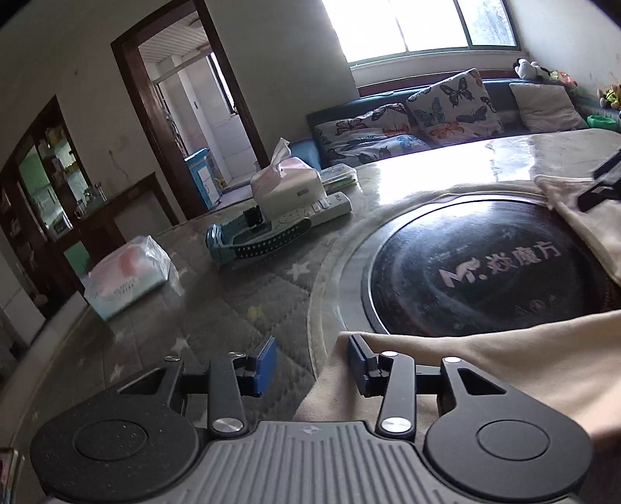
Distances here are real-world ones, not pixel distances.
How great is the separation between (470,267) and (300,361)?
0.473ft

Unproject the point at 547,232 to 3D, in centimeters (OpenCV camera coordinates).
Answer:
(21.1, -3.7, 19.5)

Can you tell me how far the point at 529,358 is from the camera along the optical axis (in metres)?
0.116

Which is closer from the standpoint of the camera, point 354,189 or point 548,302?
point 548,302

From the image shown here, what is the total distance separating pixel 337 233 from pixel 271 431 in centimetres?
25.5

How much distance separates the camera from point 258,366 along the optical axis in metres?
0.105

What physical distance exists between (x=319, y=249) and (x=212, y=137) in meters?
4.281

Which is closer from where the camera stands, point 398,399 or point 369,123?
point 398,399

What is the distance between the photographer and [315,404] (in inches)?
5.29

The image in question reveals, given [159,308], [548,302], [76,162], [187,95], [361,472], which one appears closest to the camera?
[361,472]

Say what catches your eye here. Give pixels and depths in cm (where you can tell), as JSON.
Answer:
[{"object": "white power strip", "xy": [322, 207], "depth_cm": 32.2}, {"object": "round black glass plate", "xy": [485, 271]}, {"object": "quilted table", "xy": [233, 310], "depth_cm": 24.8}, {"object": "tissue box", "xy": [285, 186], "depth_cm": 34.1}, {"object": "beige garment", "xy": [505, 368], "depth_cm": 12.1}, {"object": "plastic tissue packet", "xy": [128, 277], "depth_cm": 31.5}]

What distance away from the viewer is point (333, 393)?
140mm

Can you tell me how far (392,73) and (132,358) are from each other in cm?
270.0

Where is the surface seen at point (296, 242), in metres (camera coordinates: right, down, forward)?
(-0.017, -0.032, 0.311)

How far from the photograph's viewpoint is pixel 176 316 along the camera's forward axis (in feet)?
0.885

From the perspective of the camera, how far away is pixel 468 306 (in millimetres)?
172

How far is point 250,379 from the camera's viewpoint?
99 millimetres

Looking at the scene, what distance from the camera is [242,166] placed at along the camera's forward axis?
157.17 inches
